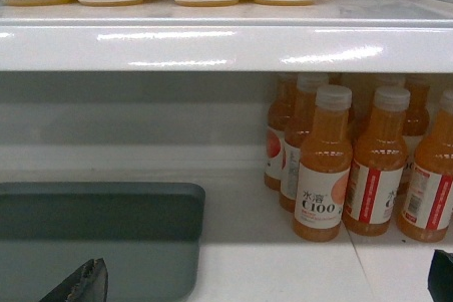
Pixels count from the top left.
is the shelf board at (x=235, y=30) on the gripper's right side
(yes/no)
No

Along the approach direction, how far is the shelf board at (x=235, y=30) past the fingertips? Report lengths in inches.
8.1

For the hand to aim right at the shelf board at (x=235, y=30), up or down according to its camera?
up

